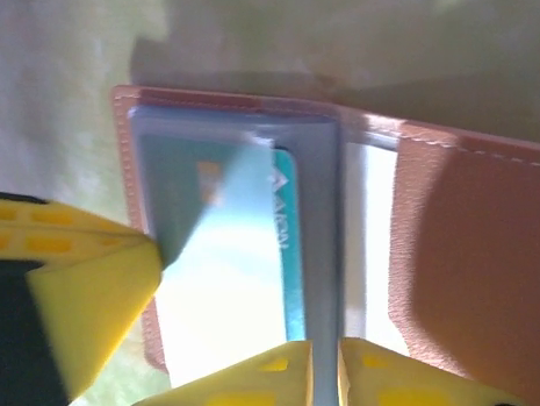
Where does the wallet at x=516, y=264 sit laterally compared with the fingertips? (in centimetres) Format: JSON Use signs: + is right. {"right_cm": 3.7}
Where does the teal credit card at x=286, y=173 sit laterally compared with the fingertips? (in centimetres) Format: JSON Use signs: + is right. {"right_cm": -0.8}
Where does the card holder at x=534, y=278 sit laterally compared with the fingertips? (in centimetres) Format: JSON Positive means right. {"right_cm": 4.0}
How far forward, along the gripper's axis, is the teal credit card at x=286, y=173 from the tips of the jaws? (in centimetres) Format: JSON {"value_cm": 1.9}
